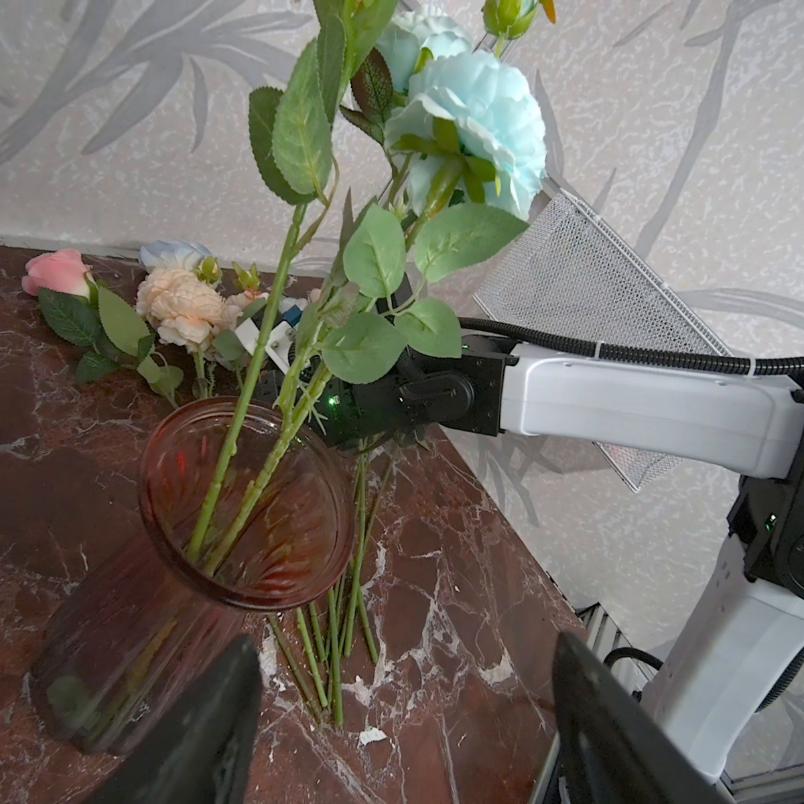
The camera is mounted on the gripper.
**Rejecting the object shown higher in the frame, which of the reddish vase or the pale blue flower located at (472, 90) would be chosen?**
The reddish vase.

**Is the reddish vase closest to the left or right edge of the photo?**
Left.

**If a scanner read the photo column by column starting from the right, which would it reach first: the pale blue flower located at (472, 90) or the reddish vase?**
The pale blue flower.

